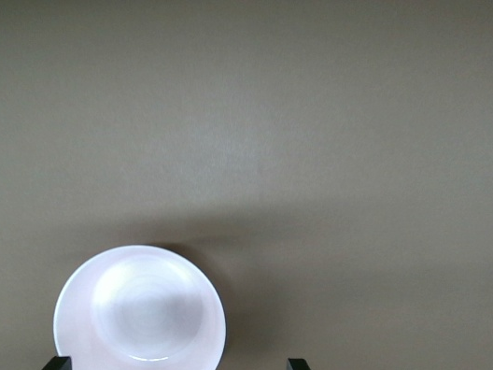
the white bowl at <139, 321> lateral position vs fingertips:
Left by 4.2 cm.
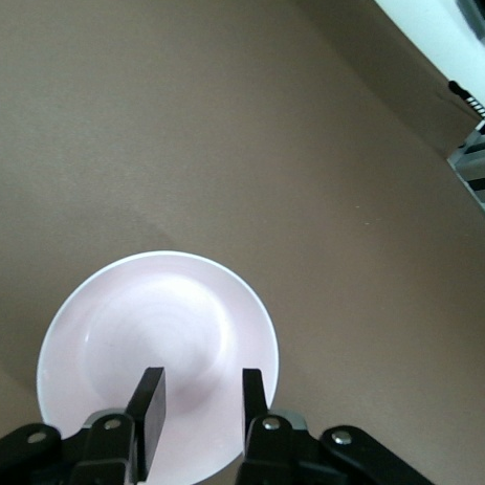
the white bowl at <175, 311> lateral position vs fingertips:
Left by 1.8 cm.
